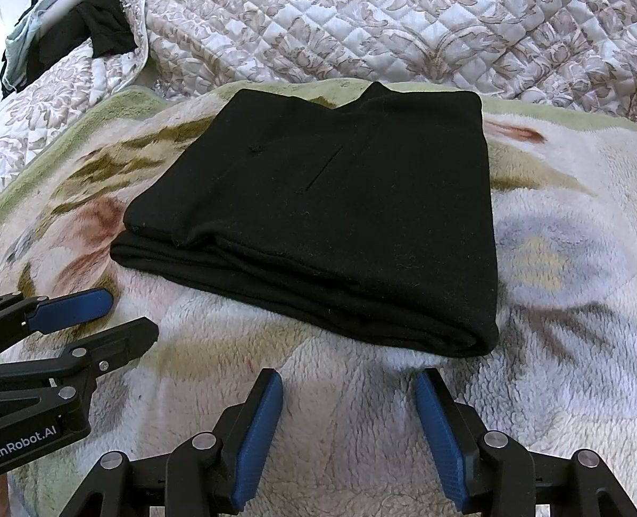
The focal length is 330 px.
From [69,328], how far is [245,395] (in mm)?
145

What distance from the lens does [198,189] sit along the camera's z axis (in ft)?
0.603

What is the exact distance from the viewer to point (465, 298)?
10.3 cm

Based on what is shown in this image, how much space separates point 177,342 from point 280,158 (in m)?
0.122

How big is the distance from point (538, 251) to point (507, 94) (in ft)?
0.946

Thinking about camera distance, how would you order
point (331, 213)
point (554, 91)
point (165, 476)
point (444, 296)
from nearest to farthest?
point (165, 476) < point (444, 296) < point (331, 213) < point (554, 91)

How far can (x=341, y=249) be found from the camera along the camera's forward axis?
123 mm

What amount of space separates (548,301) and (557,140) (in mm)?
192

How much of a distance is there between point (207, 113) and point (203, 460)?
0.373 metres

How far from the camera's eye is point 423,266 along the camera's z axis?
0.370 feet

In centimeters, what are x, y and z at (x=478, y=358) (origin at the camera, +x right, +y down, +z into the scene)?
(6.3, 3.8, 11.3)

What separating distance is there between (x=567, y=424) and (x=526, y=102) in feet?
1.120

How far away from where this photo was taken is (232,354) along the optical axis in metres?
0.131

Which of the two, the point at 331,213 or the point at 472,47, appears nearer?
the point at 331,213

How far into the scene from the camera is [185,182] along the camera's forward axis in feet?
0.624

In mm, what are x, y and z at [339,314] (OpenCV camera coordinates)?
(8, 22, 128)

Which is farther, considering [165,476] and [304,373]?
[304,373]

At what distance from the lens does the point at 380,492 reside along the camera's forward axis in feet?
0.278

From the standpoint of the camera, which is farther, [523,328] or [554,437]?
[523,328]

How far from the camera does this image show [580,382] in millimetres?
91

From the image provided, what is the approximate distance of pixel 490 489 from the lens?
5.2cm

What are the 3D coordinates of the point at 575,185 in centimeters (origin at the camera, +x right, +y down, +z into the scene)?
(16.7, -5.5, 16.4)

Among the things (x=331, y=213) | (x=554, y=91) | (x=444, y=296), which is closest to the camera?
(x=444, y=296)
